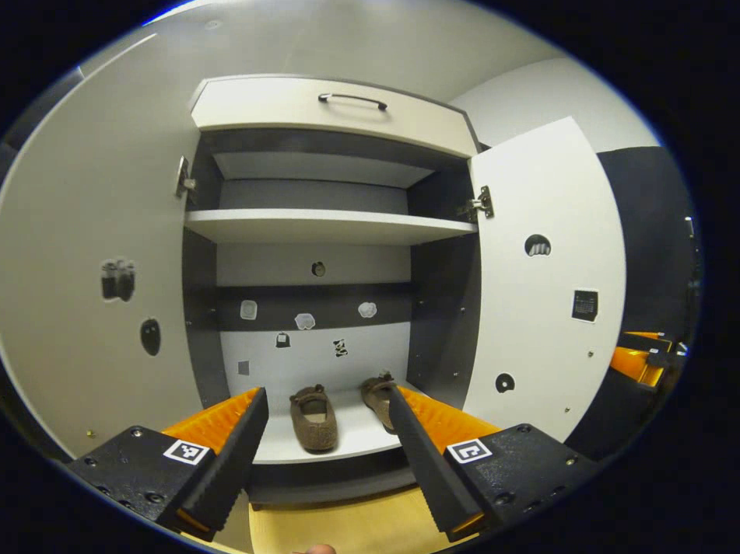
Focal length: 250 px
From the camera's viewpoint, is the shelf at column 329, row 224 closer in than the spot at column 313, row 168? yes
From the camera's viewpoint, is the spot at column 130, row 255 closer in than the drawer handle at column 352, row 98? yes
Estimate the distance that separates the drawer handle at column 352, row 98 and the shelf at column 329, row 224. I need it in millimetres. 248 mm
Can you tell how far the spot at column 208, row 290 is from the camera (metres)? 0.395 m
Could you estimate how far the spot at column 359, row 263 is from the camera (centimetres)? 59.9 cm
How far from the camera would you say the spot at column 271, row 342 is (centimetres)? 52.2 cm
